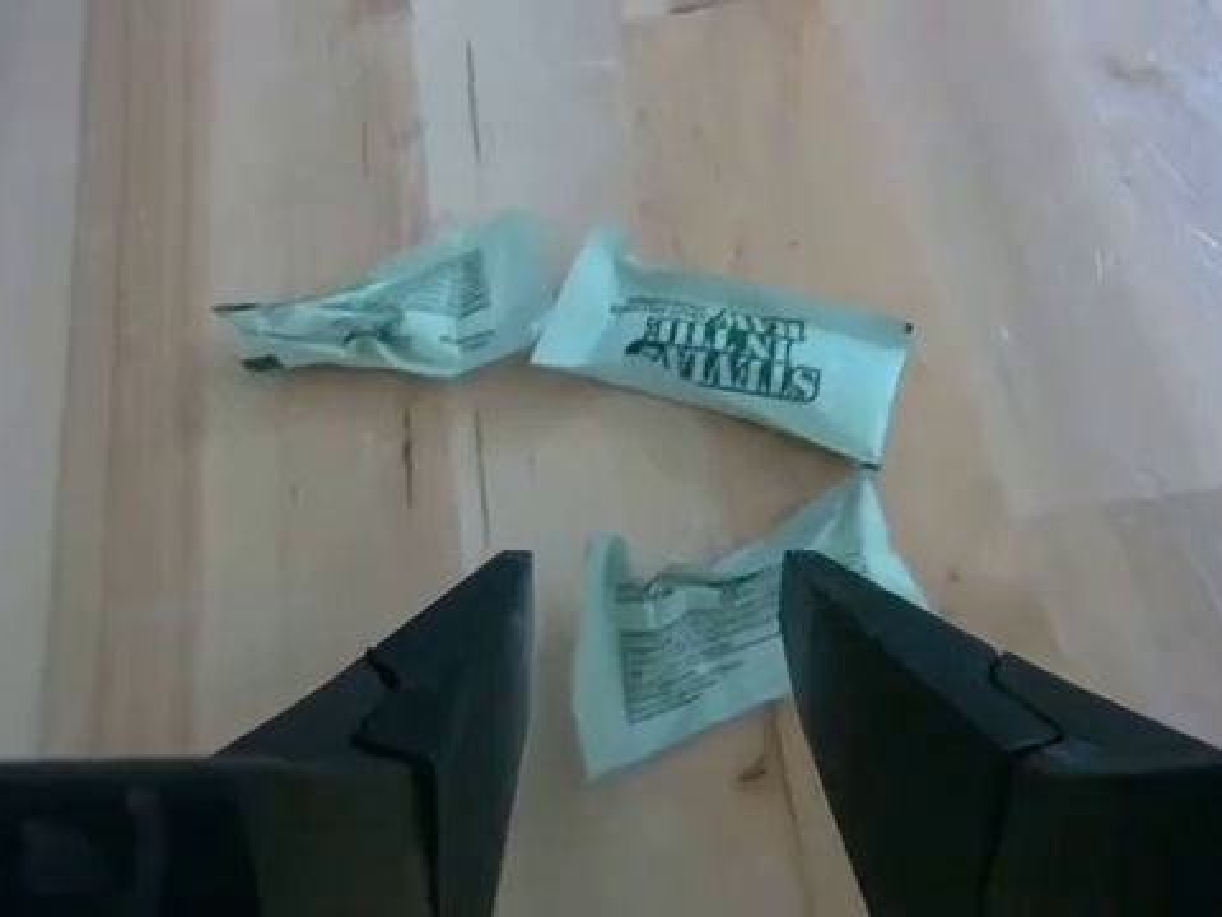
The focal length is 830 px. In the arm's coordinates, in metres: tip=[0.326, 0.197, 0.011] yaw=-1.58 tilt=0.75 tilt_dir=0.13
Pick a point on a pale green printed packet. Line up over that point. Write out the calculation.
Pale green printed packet: at (444, 309)
Going straight down, the gripper lands at: (679, 619)
Error right in the picture ≈ -0.039 m
Error up in the picture ≈ 0.055 m
Picture right, in the arm's axes = (cos(yaw), sin(yaw)) = (cos(-1.58), sin(-1.58)) = (-0.009, -1.000)
Picture up, in the arm's axes = (-sin(yaw), cos(yaw)) = (1.000, -0.009)
Move = error right × picture right + error up × picture up = -0.039 × (-0.009, -1.000) + 0.055 × (1.000, -0.009) = (0.055, 0.039) m
Goal = tip + move = (0.326, 0.197) + (0.055, 0.039) = (0.381, 0.236) m
Length of the move = √(0.055² + 0.039²) = 0.067 m
Lined up before the move (within 0.02 m)? 0.067 ≥ 0.02, so no
